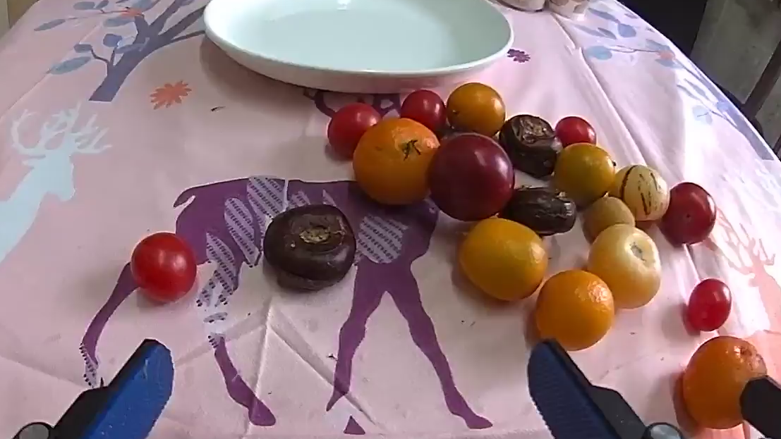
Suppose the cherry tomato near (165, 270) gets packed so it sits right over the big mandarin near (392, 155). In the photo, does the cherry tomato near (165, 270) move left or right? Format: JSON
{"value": "right"}
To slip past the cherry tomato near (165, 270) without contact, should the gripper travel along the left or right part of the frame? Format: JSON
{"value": "right"}
